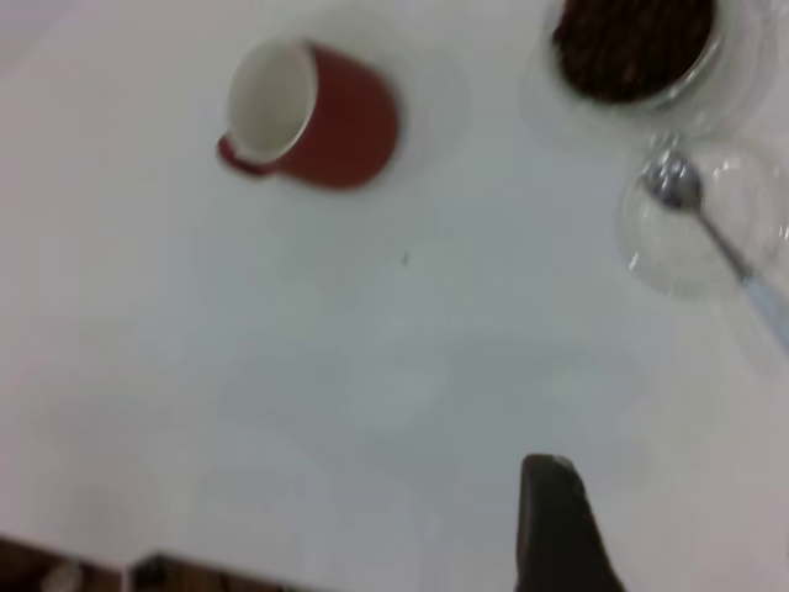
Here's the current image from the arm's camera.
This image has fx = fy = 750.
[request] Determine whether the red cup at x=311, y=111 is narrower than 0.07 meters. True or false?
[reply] false
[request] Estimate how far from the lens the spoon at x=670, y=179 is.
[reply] 41.4 centimeters
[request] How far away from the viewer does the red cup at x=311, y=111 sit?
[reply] 44.4 centimeters
